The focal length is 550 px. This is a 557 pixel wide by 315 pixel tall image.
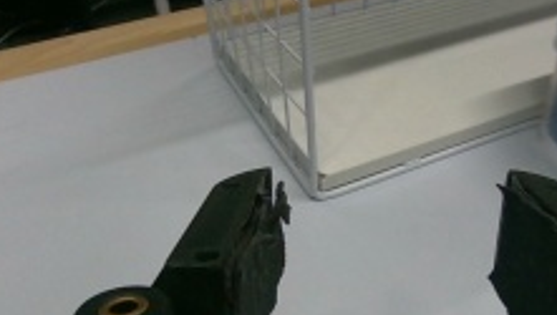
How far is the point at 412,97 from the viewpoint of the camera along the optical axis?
1.017ft

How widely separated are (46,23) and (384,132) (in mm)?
1690

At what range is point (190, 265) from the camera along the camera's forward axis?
0.246ft

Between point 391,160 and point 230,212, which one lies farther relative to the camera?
point 391,160

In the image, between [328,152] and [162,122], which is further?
[162,122]

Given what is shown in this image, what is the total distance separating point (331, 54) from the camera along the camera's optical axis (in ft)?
1.156

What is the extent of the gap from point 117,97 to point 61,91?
41 mm

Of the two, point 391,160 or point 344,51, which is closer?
point 391,160

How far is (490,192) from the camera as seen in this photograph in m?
0.264

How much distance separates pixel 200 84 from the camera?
0.372 meters

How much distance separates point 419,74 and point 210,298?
0.278 meters

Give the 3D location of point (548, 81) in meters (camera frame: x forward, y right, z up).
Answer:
(0.312, 0.160, 0.045)

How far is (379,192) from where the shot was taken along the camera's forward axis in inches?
10.73

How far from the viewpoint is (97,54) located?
442 mm

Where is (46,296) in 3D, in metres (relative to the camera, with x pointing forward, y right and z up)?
(0.244, -0.099, -0.060)

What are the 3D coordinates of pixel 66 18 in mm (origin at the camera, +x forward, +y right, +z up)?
(1725, -619, 407)

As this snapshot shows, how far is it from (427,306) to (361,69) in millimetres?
166

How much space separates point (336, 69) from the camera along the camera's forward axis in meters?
0.338

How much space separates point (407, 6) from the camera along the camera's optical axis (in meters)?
0.397

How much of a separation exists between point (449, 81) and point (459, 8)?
9.9cm

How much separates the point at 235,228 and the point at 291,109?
0.229 metres

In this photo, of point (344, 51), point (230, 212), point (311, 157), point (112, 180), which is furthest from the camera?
point (344, 51)

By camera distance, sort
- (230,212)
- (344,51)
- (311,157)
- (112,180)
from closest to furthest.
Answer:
(230,212) < (311,157) < (112,180) < (344,51)
